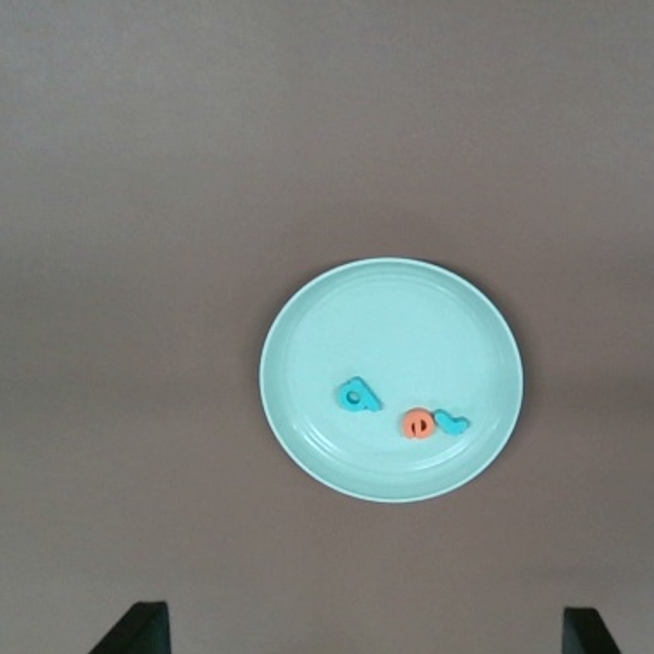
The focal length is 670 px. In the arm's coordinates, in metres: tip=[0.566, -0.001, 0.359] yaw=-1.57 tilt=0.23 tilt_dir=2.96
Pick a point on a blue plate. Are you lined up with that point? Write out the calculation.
Blue plate: pixel (399, 325)
Going straight down, the gripper lands at: (416, 298)
Gap right in the image ≈ -0.013 m
Gap up in the image ≈ -0.021 m
Image right, in the arm's axes = (cos(yaw), sin(yaw)) = (cos(-1.57), sin(-1.57)) = (0.001, -1.000)
Image up, in the arm's axes = (-sin(yaw), cos(yaw)) = (1.000, 0.001)
Move = gap right · image right + gap up · image up = -0.013 · (0.001, -1.000) + (-0.021) · (1.000, 0.001) = (-0.021, 0.013) m
Target = tip + move = (0.566, -0.001) + (-0.021, 0.013) = (0.545, 0.012) m
Length of the move = √((-0.021)² + 0.013²) = 0.025 m
Lined up (within 0.02 m)? 0.025 ≥ 0.02, so no
